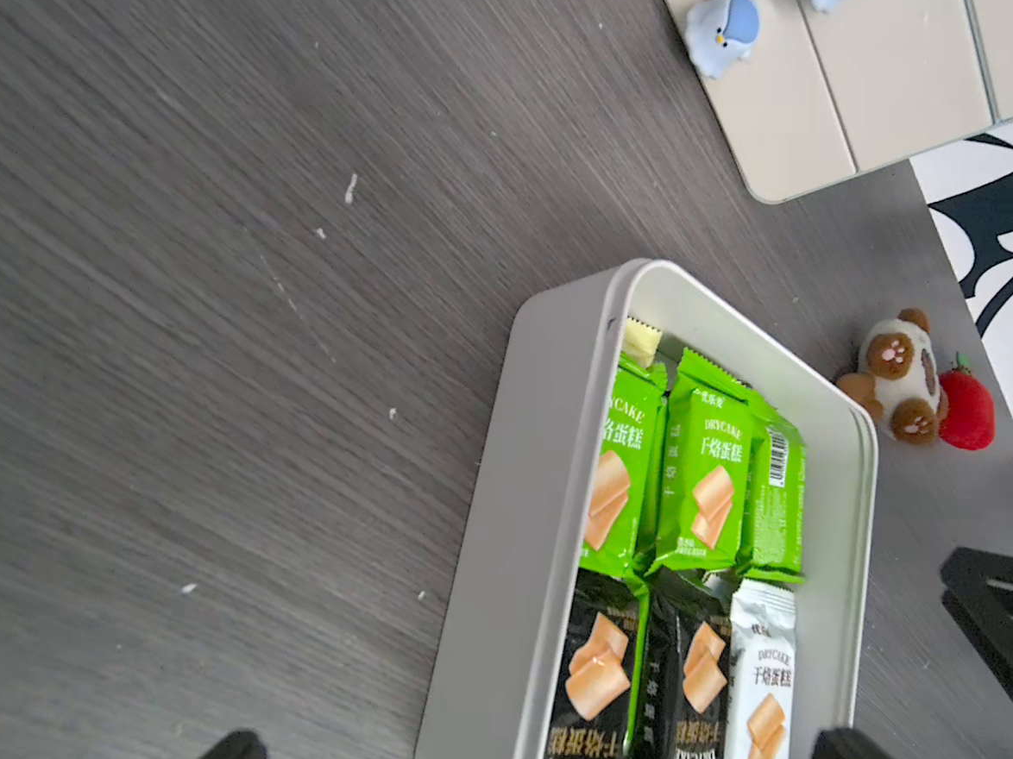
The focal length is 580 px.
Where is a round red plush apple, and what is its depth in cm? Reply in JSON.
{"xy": [967, 426], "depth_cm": 46.8}
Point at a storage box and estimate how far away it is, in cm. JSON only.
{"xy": [478, 756], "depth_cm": 16.4}
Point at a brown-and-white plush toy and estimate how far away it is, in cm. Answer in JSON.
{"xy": [892, 386], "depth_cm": 37.4}
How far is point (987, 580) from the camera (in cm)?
22.3
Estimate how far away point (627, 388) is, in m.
0.217
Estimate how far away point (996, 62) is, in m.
0.222
